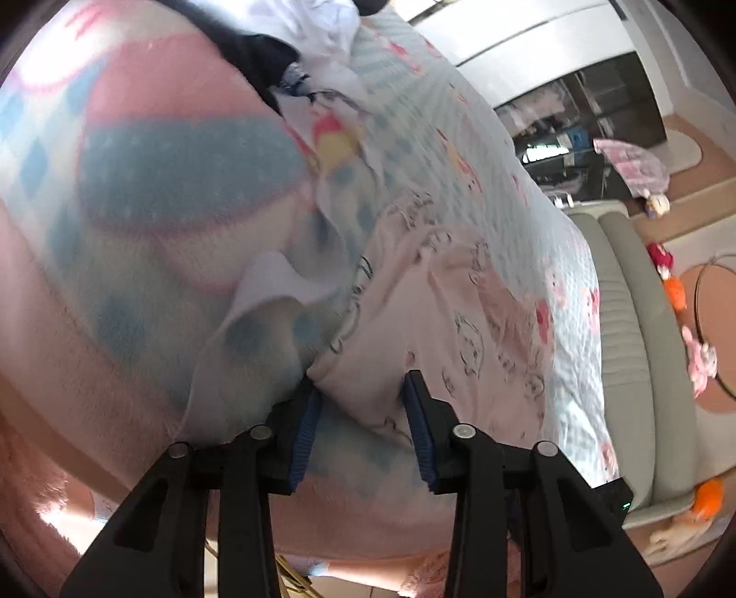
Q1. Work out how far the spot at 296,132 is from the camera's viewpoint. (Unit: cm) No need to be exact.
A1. 10 centimetres.

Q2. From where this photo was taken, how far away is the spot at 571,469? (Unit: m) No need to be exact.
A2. The camera is 0.05 metres from the spot at 571,469.

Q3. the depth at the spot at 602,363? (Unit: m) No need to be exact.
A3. Roughly 0.72 metres from the viewpoint.

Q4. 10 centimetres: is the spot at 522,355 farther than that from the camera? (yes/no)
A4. yes

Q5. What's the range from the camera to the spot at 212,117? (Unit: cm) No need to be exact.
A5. About 6 centimetres from the camera.

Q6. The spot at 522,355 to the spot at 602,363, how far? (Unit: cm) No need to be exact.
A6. Estimated: 86 centimetres.

